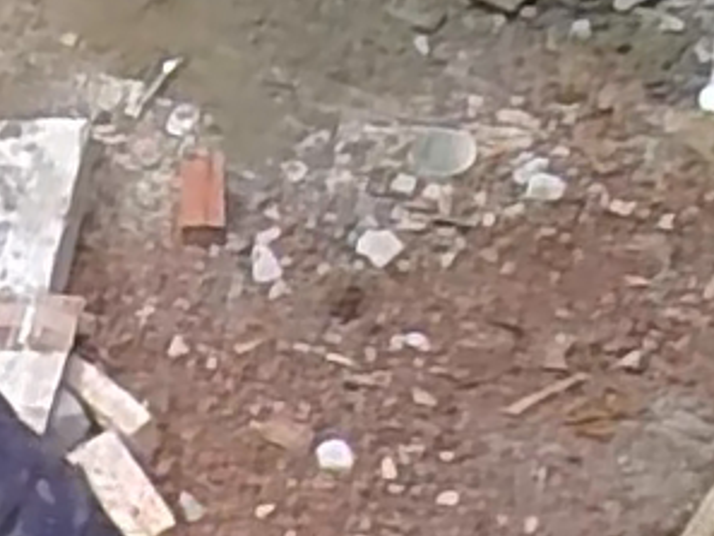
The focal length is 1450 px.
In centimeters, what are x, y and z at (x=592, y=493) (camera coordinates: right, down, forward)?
(23.8, 23.0, 153.4)

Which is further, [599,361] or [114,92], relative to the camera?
[114,92]

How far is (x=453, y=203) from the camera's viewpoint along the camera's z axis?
5.818ft

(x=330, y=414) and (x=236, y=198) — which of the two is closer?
(x=330, y=414)

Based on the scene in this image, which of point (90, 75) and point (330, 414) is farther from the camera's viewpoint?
point (90, 75)

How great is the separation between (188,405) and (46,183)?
0.329 meters

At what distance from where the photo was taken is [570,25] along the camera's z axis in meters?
1.959

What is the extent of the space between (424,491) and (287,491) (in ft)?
0.468

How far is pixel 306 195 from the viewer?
5.845 feet

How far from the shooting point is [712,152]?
1815 mm

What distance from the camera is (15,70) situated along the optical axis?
191.4 centimetres

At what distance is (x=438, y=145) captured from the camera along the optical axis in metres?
1.820

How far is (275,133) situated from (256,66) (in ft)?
0.351

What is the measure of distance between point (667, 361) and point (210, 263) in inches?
20.95

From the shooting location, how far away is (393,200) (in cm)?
178.4

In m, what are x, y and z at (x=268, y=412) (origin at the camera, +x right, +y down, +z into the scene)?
(-0.099, 0.159, 1.608)

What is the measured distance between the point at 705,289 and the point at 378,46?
531 mm

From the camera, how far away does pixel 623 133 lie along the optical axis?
1857mm

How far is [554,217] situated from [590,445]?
312 mm

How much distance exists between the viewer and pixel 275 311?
169.5 cm

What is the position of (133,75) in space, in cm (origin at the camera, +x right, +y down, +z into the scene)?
(-30.1, -26.0, 192.5)
